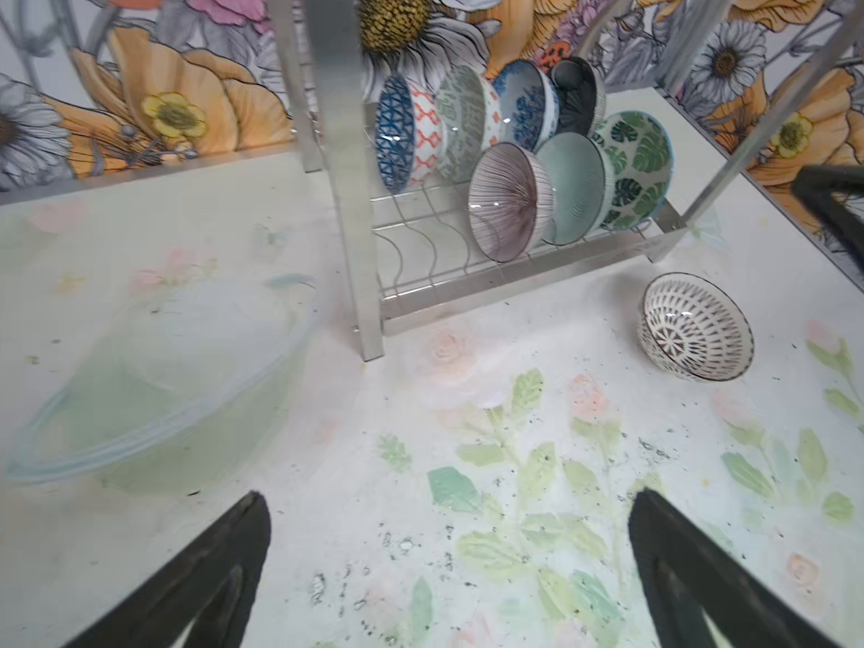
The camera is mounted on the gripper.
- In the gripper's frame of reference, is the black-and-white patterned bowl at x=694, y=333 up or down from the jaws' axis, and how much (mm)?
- 127 mm down
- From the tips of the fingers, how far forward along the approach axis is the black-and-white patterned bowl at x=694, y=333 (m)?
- 0.293 m
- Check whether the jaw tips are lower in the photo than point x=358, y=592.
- no
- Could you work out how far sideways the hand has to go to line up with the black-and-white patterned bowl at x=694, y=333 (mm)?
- 274 mm right
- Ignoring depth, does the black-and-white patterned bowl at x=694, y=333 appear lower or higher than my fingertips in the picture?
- higher
